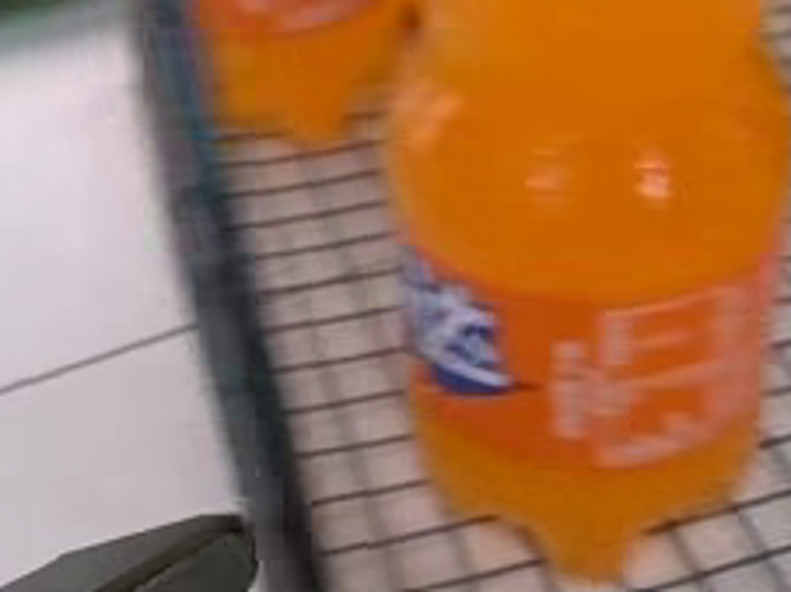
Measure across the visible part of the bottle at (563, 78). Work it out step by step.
True size ≈ 5.3 cm
Edges: (400, 78), (778, 78)
Size in pixels = 778 - 400 = 378 px
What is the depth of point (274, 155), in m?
0.322
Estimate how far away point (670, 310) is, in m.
0.200
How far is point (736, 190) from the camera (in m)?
0.194
